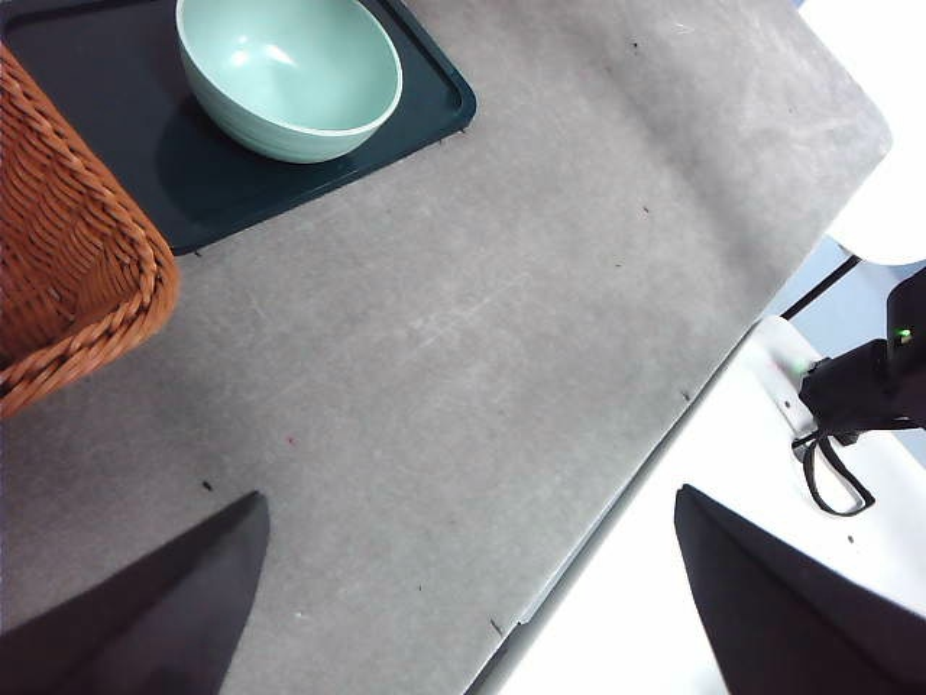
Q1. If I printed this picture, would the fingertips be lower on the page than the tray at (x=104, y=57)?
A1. yes

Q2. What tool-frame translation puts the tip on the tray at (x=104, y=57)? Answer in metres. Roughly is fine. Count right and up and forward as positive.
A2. (-0.21, 0.09, 0.29)

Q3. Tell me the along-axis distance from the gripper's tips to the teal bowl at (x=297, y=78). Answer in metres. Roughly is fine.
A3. 0.34

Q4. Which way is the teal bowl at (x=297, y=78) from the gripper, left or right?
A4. left

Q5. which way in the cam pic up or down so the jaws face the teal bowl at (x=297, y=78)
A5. up

